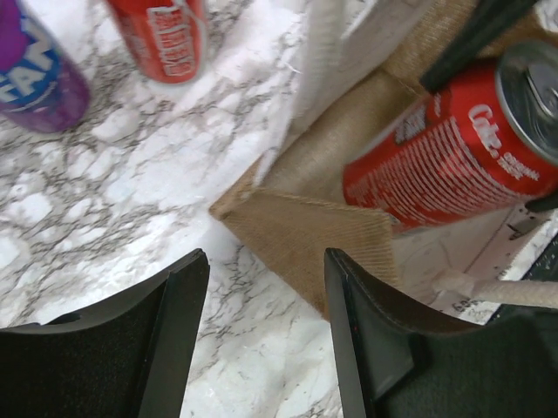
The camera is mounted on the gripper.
Input: Depth to the spot at pixel x=162, y=353, please. Use centimetres. A rough figure will do. Answer in a sentence.
Output: Along the camera's viewing axis, the spot at pixel x=162, y=353 is 9cm out.
Input: What depth does the camera see the spot at pixel x=354, y=247 at, in centimetres? A rough figure will do. Answer in a sentence.
Output: Along the camera's viewing axis, the spot at pixel x=354, y=247 is 18cm out.
Input: Looking at this photo, would you say the purple can at x=35, y=74 is nearer to the camera than the spot at pixel x=158, y=174?
Output: Yes.
Input: Is the spot at pixel x=170, y=170 nearer to the point the photo was taken from than the spot at pixel x=360, y=223?
Output: No.
Input: What's the range from the camera to the spot at pixel x=445, y=192, in centimetres? A rough figure will do. Answer in a sentence.
Output: The spot at pixel x=445, y=192 is at a depth of 15cm.
